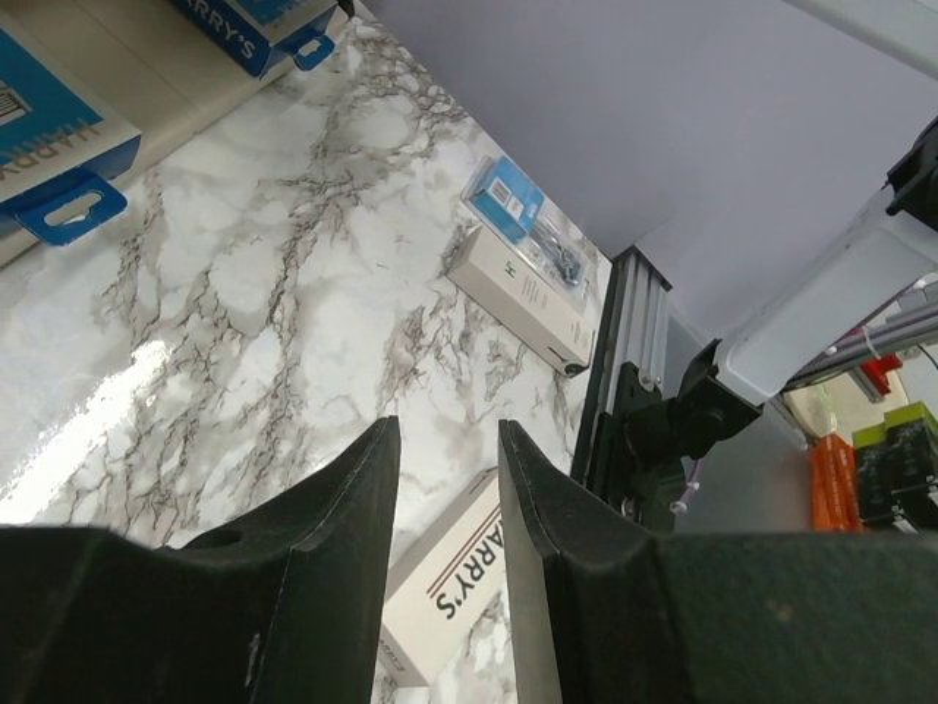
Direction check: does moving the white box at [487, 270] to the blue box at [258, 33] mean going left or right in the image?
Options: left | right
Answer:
left
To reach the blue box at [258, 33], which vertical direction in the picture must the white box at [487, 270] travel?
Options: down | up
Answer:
up
